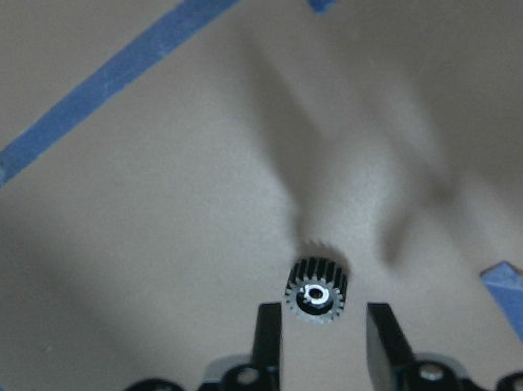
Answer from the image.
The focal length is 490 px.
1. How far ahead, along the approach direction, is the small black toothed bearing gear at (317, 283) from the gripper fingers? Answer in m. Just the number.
0.010
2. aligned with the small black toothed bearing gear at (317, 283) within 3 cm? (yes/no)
Yes.
